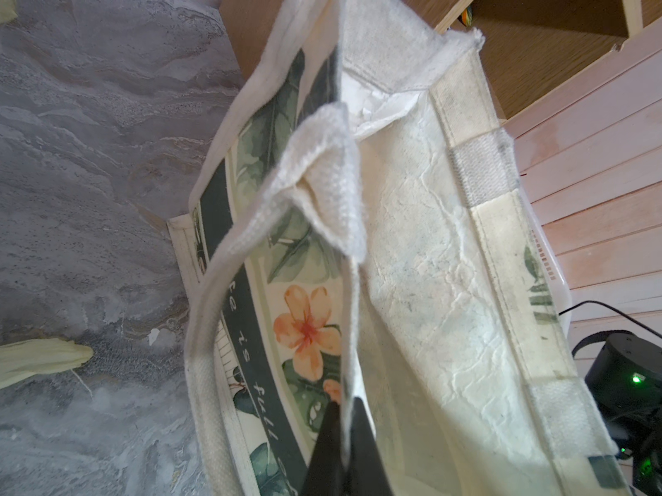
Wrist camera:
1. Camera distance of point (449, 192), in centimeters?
18.0cm
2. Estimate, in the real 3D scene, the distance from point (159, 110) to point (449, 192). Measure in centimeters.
30.5cm
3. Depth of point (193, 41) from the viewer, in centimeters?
35.8cm
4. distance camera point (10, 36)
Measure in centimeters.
25.6cm
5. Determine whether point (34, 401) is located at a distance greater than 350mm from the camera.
no
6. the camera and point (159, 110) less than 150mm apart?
no
